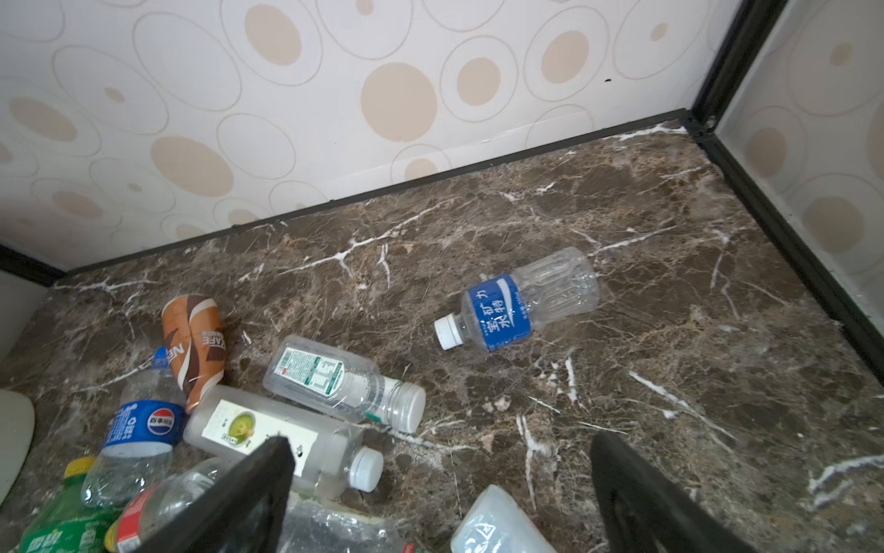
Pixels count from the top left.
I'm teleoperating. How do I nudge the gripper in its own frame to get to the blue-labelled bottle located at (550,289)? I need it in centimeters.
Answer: The fingertips will meet the blue-labelled bottle located at (550,289) after a gripper-frame move of 10.5 centimeters to the right, 5.5 centimeters down and 19.0 centimeters forward.
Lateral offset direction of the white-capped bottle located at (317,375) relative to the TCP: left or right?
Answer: To center on the white-capped bottle located at (317,375), the arm must translate left.
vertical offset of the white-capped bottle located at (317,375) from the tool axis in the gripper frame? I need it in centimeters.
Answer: The TCP, moving up or down in the tool frame to center on the white-capped bottle located at (317,375), needs to go 13.2 centimeters down.
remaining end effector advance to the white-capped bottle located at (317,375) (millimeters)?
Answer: Measured along the approach axis, the fingertips are short of the white-capped bottle located at (317,375) by 168 millimeters.
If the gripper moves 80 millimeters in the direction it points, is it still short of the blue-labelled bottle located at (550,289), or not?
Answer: yes
